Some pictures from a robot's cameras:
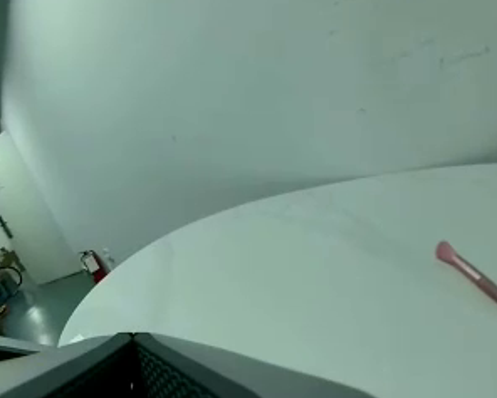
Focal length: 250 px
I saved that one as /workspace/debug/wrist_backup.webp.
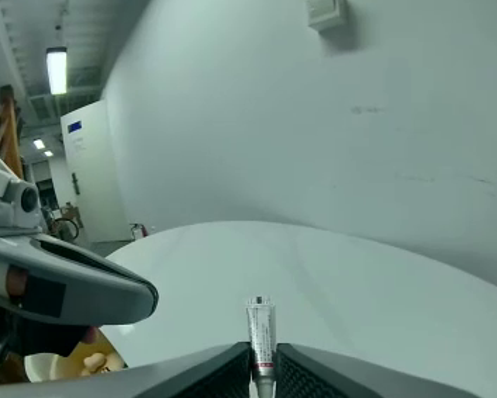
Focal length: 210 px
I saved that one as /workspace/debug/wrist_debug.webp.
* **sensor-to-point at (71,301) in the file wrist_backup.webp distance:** 195 centimeters
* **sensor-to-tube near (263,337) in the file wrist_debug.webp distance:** 10 centimeters
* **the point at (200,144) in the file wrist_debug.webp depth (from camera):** 99 centimeters
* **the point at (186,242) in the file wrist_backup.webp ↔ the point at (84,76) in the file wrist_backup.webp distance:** 82 centimeters
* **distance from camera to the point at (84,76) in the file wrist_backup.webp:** 81 centimeters
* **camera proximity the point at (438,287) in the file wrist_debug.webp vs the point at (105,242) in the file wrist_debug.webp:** the point at (438,287) in the file wrist_debug.webp
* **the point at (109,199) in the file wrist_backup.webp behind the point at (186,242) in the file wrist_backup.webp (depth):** 64 centimeters
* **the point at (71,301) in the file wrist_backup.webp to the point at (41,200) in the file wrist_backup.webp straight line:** 123 centimeters
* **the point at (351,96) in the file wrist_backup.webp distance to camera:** 48 centimeters
